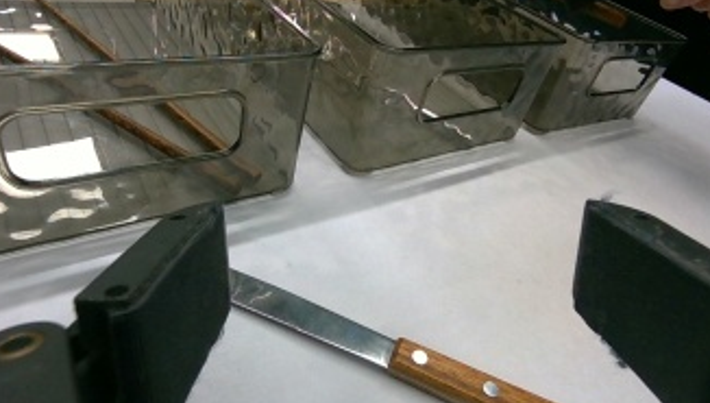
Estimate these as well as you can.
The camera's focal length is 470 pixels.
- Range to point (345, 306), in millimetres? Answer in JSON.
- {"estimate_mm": 195}
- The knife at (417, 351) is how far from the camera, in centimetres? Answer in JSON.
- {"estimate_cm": 17.3}
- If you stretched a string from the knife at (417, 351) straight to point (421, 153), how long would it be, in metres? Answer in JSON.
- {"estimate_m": 0.141}
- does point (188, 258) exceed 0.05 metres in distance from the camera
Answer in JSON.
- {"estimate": true}
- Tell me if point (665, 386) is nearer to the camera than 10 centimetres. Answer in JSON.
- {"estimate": true}
